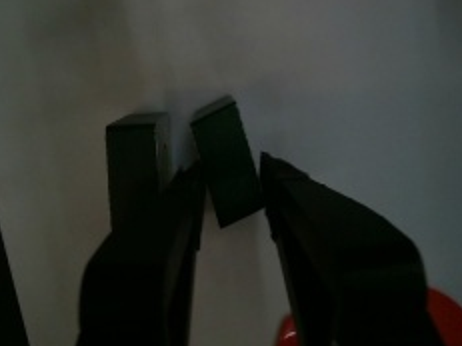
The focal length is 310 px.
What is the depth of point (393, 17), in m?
0.162
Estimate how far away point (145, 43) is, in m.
0.163
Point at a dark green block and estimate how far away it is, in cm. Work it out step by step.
Position in the image: (223, 145)
Opposite edges: (204, 167), (251, 154)
Apparent size = sqrt((251 - 204)^2 + (167 - 154)^2) = 49 px
Real size: about 2.1 cm
Distance = focal length * real size / apparent size = 310 * 2.1 / 49 = 13.3 cm
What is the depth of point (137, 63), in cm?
16.5
